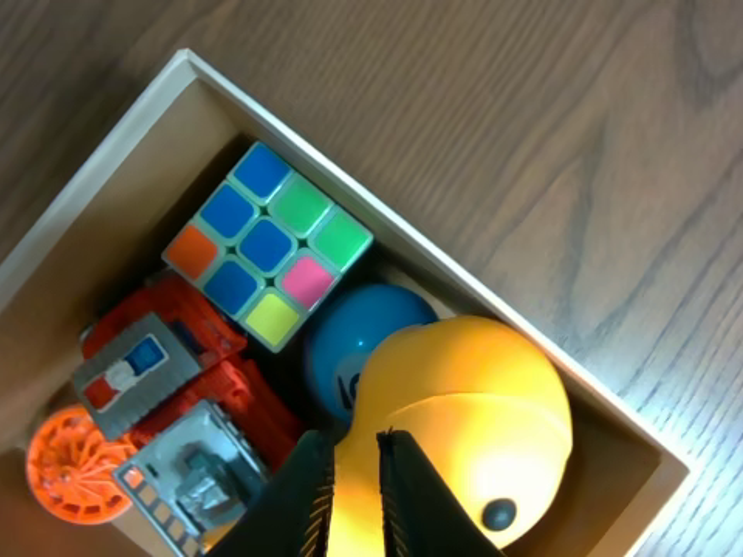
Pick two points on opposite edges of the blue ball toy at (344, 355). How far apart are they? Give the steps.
Actual span ≈ 5.1 cm
Endpoints: (313, 392), (401, 288)
Span in the image = √((401 - 313)² + (392 - 288)²) = 136 px
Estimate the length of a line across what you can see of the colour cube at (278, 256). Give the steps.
Actual span ≈ 5.5 cm
Endpoints: (210, 198), (326, 296)
Span in the image = √((326 - 210)² + (296 - 198)²) = 152 px
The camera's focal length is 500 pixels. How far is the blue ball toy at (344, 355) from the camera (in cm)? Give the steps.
Depth = focal length × actual span / span in the image = 500 × 5.1 / 136 = 18.8 cm
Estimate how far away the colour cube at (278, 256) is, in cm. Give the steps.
Depth = focal length × actual span / span in the image = 500 × 5.5 / 152 = 18.1 cm
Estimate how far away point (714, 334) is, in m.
0.240
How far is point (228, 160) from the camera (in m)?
0.206
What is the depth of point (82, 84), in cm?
24.2
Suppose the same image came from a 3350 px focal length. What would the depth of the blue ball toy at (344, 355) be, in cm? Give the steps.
Depth = focal length × actual span / span in the image = 3350 × 5.1 / 136 = 125.6 cm
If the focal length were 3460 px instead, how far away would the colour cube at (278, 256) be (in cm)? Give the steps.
Depth = focal length × actual span / span in the image = 3460 × 5.5 / 152 = 125.2 cm
